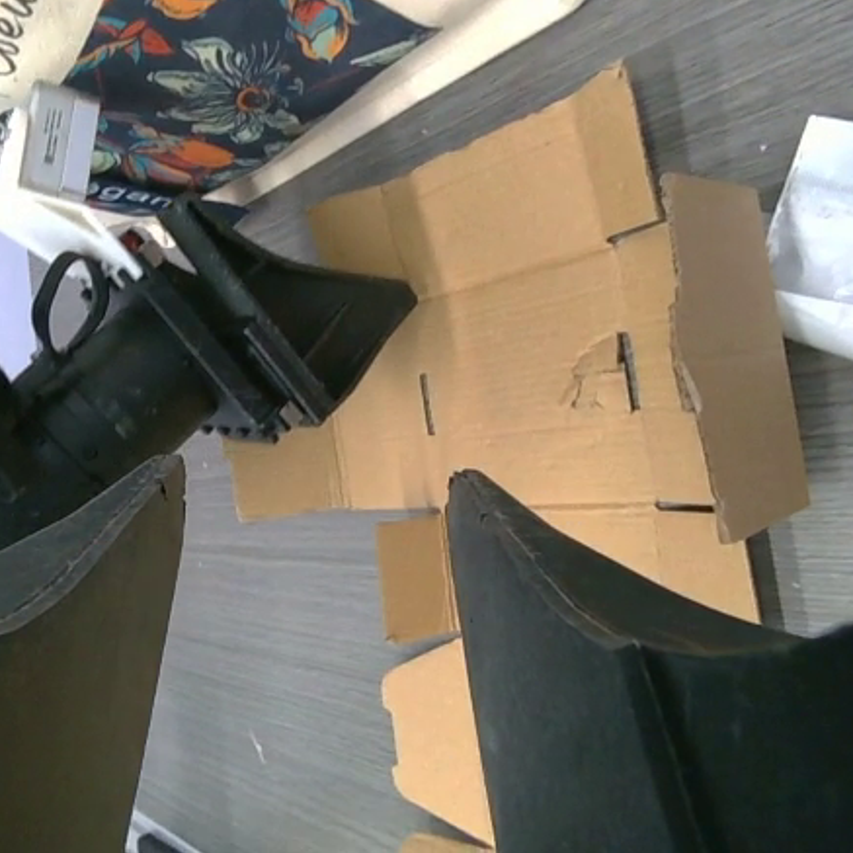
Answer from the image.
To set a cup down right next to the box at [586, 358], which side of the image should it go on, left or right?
right
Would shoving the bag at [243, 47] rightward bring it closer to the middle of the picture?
yes
